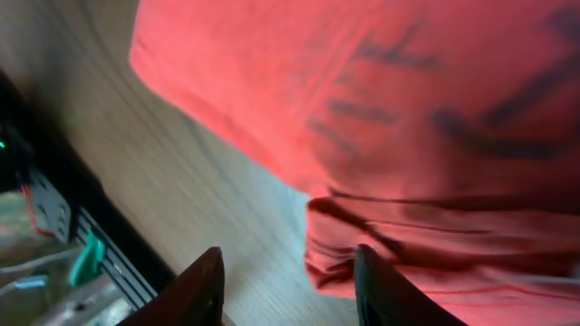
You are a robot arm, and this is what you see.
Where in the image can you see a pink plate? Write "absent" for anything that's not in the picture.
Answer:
absent
